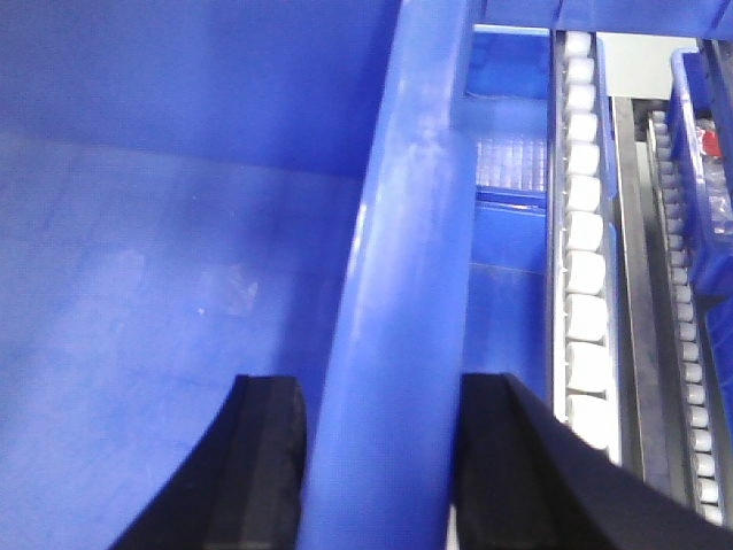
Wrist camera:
Please report the distance between the lens and the rollers at (585,263).
Options: 418 mm | 270 mm
418 mm
Of pixel (164,457) and pixel (601,30), which has the smaller depth?
Options: pixel (164,457) | pixel (601,30)
pixel (164,457)
So how far away from us is pixel (56,119) in this picture?
Options: 306 mm | 169 mm
306 mm
So how far away from us is pixel (247,117) in this picture?
Options: 678 mm | 281 mm | 436 mm
281 mm
Depth reading at pixel (116,323)?
Options: 283 mm | 606 mm
283 mm
Work out how far pixel (450,245) is from the rollers at (585,263).
Options: 608 mm | 337 mm
337 mm
